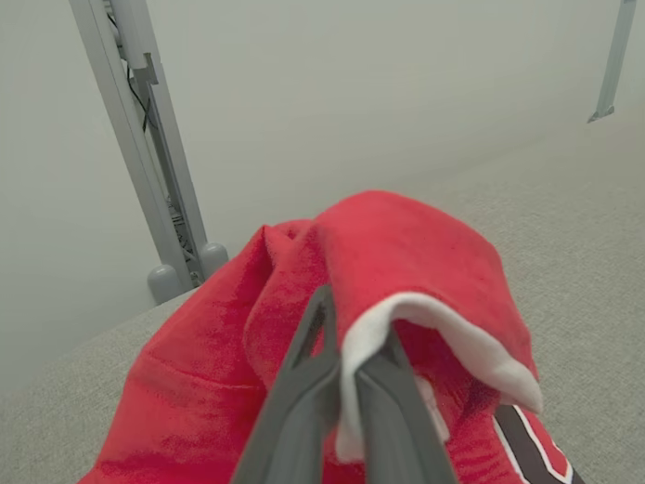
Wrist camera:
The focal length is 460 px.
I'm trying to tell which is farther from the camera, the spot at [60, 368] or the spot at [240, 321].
spot at [60, 368]
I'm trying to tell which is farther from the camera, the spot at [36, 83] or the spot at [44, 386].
spot at [36, 83]
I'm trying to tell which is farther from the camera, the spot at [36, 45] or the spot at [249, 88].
spot at [249, 88]
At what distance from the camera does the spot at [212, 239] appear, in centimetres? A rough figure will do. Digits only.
67
